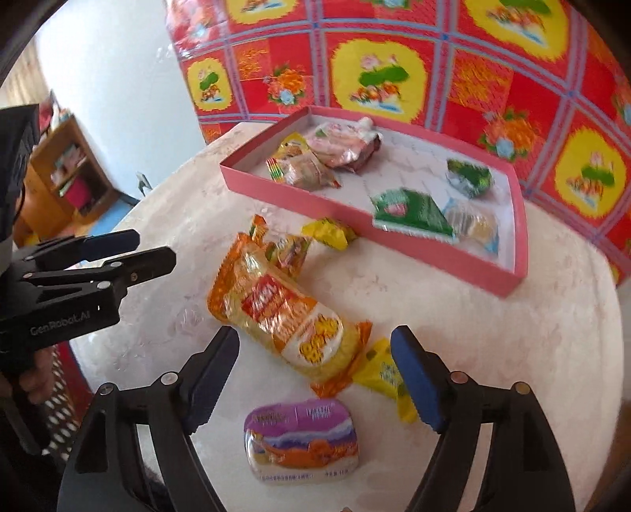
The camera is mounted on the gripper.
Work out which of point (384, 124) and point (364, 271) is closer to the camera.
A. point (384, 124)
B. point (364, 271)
B
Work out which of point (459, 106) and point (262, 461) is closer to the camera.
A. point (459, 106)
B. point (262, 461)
B
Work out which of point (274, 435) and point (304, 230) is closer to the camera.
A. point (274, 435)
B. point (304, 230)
A
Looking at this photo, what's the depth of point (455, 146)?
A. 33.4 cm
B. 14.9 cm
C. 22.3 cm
C
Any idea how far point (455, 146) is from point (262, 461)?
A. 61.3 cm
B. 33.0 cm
B
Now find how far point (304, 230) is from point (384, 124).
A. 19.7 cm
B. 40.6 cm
A
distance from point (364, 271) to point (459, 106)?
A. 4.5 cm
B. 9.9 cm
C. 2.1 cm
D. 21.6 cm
D
